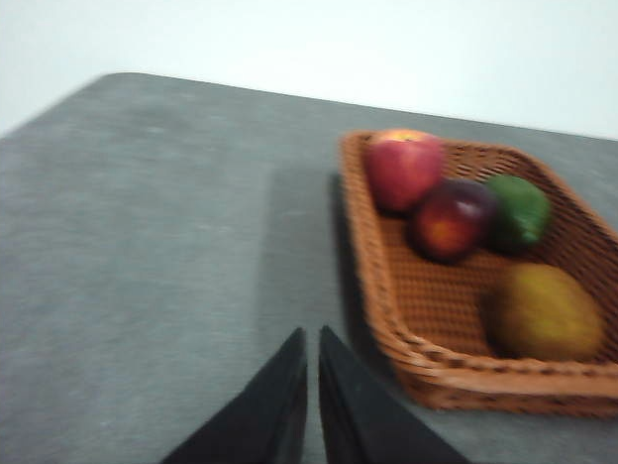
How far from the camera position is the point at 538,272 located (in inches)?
10.70

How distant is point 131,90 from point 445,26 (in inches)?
17.63

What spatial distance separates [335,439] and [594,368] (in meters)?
0.16

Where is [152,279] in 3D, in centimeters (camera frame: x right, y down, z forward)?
(-10.5, 3.2, 30.3)

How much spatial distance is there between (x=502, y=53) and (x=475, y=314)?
516 mm

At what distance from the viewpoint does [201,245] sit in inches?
13.46

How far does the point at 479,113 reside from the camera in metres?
0.73

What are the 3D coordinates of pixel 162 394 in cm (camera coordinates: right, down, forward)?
(-7.5, 8.3, 23.2)

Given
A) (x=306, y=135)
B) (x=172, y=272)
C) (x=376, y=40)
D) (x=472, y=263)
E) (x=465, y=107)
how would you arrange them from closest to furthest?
(x=172, y=272) → (x=472, y=263) → (x=306, y=135) → (x=376, y=40) → (x=465, y=107)

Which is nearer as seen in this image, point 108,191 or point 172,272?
point 172,272

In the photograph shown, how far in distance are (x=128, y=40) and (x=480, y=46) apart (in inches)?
20.13

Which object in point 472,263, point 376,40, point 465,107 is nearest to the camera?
point 472,263

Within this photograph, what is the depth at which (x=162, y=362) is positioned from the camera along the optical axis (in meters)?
0.25

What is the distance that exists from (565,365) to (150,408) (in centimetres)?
19.7

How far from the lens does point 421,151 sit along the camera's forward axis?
36.5 cm

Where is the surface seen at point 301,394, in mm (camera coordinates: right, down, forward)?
(-2, 37, 103)

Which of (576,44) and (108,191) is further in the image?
(576,44)

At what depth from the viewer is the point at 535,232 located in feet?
1.13

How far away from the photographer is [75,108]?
533 millimetres

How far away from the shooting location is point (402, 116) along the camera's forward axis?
692 mm

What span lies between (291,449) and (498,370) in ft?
0.45

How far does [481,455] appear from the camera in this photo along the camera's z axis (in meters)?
0.23

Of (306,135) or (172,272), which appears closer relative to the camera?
(172,272)
